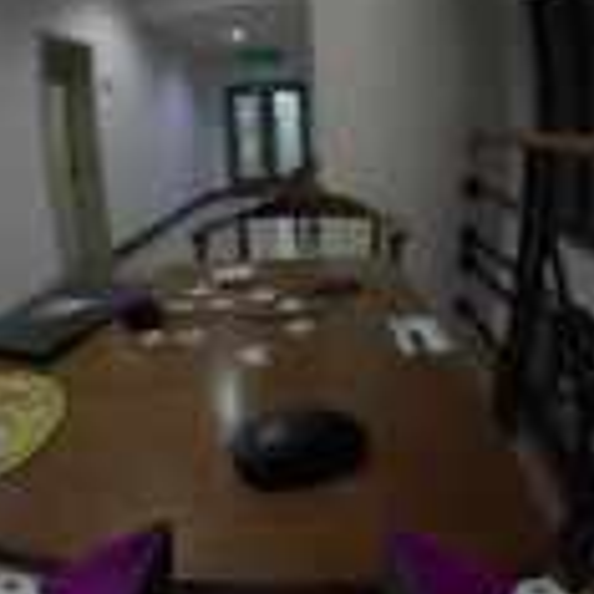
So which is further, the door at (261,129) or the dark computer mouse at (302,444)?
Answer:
The door
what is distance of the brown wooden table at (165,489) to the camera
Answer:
29.9 cm
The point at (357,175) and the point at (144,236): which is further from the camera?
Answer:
The point at (144,236)
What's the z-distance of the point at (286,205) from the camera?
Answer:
154.0 cm
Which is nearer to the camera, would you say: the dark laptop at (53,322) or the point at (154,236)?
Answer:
The dark laptop at (53,322)
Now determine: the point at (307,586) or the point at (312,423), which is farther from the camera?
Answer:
The point at (312,423)
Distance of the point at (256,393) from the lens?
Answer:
42.9 cm
